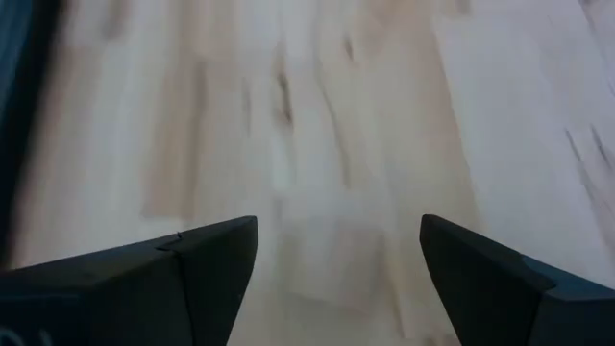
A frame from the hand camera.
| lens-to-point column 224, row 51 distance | 17.8cm |
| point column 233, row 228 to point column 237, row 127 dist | 8.1cm |
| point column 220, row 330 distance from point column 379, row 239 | 7.7cm |
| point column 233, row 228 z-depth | 9.2cm |
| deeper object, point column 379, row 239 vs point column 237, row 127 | Point column 237, row 127 |
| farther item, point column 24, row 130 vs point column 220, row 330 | Point column 24, row 130 |
